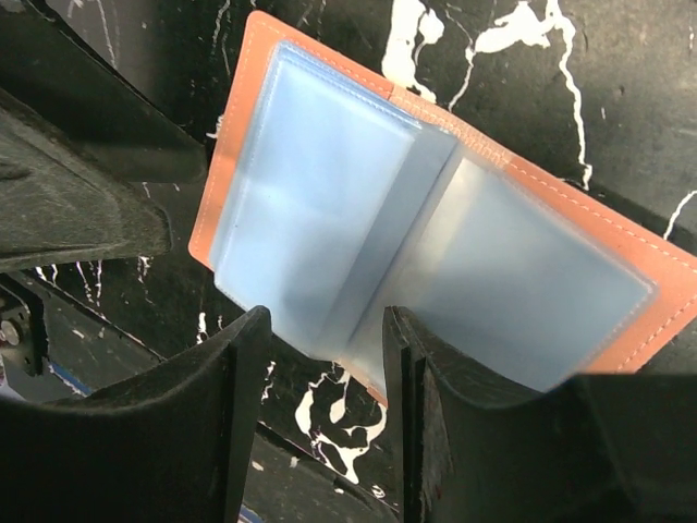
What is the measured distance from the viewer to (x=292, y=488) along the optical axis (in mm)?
223

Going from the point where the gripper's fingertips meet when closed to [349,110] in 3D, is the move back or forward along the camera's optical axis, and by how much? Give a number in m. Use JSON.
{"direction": "back", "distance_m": 0.020}

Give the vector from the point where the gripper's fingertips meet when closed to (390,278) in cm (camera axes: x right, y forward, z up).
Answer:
(2.2, -0.3, 1.2)

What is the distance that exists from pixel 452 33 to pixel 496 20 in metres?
0.01

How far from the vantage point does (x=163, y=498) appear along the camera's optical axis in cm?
6.4

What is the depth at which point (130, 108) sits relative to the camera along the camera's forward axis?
16.0 cm

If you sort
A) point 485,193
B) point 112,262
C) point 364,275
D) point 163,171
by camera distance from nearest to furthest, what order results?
1. point 485,193
2. point 364,275
3. point 163,171
4. point 112,262

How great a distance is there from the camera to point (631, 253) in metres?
0.12

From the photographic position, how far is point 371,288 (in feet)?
0.49

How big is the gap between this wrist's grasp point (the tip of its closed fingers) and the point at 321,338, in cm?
1.7

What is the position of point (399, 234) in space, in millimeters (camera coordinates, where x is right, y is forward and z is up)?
(16, 138, 10)

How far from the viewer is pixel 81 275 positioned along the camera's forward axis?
0.25m

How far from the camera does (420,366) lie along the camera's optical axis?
90mm

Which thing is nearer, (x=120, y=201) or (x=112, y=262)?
(x=120, y=201)

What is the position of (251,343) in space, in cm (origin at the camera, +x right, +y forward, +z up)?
(-2.6, 11.5, -2.1)

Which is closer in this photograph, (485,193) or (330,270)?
(485,193)

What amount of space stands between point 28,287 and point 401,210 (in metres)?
0.28

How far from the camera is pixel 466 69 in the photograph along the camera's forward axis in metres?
0.12

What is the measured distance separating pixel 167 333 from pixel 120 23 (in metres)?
0.15

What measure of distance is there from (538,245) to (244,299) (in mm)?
111

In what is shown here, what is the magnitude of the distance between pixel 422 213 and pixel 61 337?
0.919 ft

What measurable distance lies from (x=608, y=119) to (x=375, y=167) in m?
0.06

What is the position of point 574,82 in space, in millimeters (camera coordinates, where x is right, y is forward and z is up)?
(60, 113, 49)

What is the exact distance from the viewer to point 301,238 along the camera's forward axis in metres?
0.15

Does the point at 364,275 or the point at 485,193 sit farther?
the point at 364,275

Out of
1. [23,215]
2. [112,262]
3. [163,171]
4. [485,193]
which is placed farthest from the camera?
[112,262]

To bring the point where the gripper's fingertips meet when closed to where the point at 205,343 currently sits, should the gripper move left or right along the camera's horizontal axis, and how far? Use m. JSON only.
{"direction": "left", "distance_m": 0.027}
